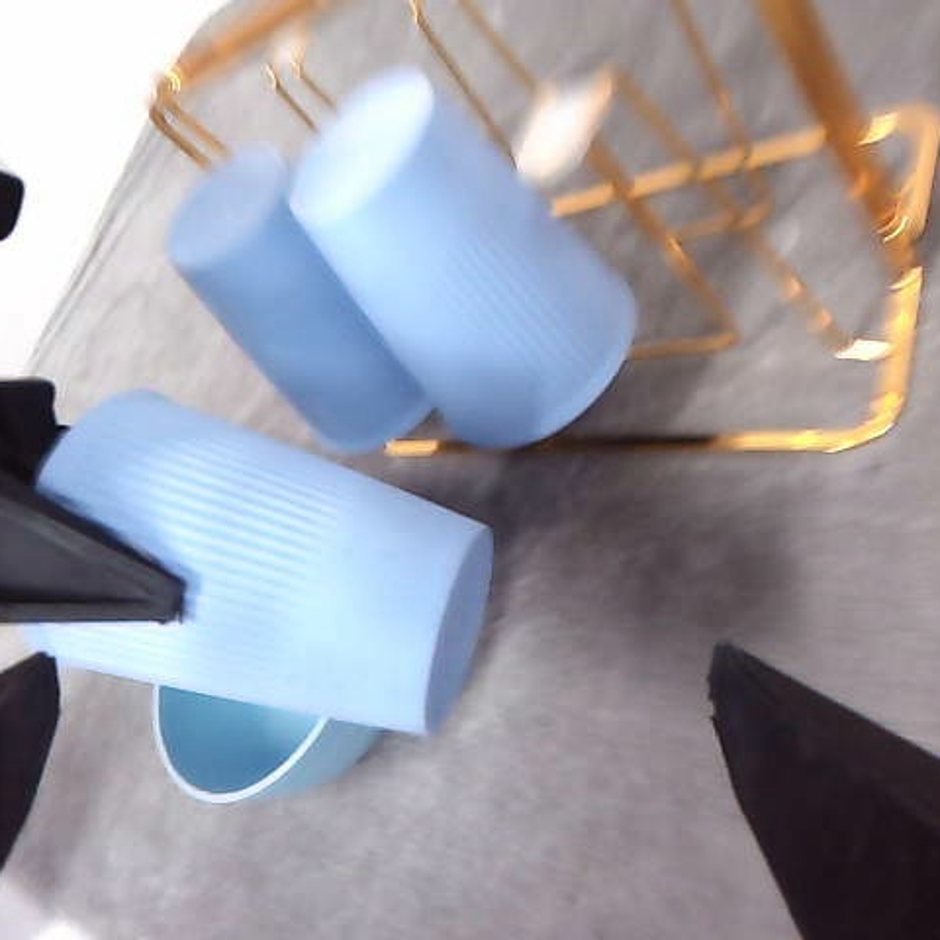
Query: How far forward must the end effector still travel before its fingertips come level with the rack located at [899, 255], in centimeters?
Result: 18 centimeters.
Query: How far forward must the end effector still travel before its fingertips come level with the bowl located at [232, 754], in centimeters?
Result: 19 centimeters.
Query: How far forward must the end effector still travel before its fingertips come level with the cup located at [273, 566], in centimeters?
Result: 7 centimeters.
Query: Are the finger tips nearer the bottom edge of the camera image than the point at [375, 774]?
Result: No.
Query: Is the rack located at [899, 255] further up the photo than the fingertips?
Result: Yes.
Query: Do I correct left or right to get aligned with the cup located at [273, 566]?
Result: Left.
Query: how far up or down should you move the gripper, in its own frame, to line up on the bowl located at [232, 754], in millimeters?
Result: Down: 172 millimeters.
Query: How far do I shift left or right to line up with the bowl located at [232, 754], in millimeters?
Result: Left: 63 millimeters.
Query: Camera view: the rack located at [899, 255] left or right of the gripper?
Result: Right.
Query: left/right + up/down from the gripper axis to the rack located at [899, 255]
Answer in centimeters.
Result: Right: 16 centimeters, then up: 3 centimeters.
